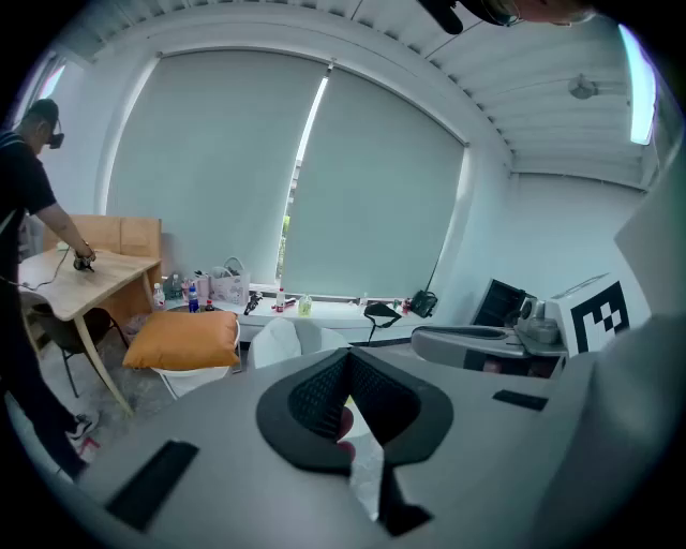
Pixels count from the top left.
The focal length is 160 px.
Does point (x=326, y=261) lie beyond 8 feet of the camera? No.
Which is nearer to the camera, would you say: point (x=471, y=312) or point (x=361, y=320)? Point (x=361, y=320).
For point (x=449, y=281) and point (x=281, y=275), which is farther from the camera? Point (x=449, y=281).
Need the farther of point (x=214, y=175) and point (x=413, y=157) from the camera. Point (x=413, y=157).
